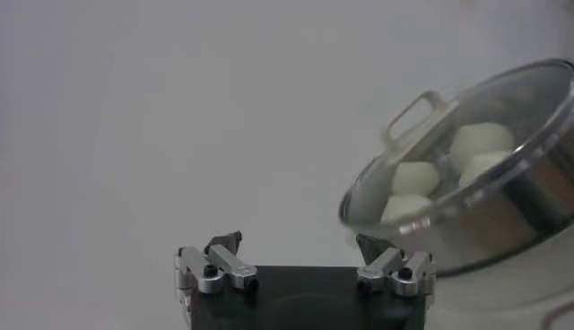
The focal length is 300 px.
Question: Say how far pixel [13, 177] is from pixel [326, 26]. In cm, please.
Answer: approx. 69.7 cm

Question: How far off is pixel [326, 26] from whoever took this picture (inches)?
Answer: approx. 24.8 in

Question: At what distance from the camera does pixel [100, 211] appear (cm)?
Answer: approx. 59.8 cm

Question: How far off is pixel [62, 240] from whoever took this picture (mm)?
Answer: approx. 590 mm

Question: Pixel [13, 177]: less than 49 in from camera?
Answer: yes

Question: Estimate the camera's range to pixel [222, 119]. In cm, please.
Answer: approx. 62.6 cm

